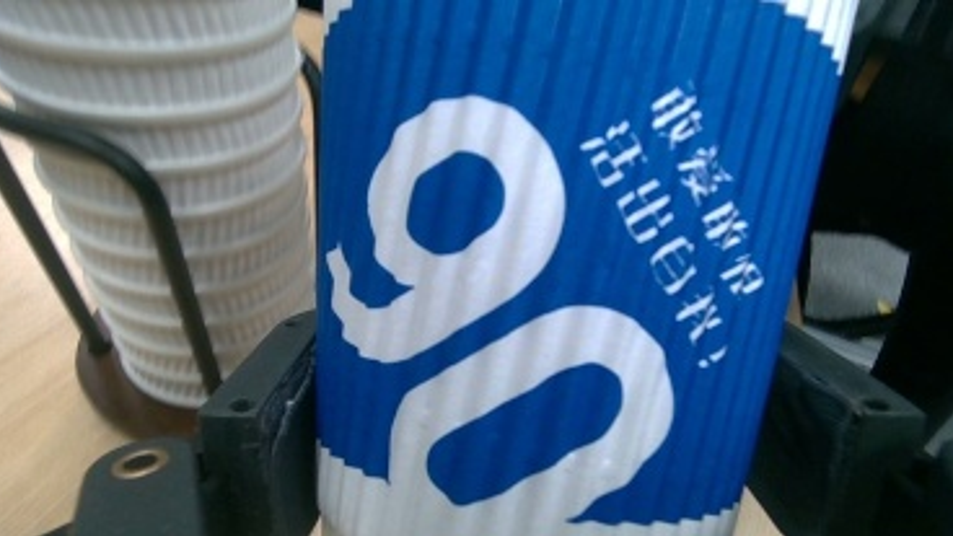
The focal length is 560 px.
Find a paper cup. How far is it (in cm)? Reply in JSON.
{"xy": [571, 161], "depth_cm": 5.2}
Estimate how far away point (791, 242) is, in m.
0.061
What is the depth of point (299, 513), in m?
0.074
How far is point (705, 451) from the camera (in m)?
0.062
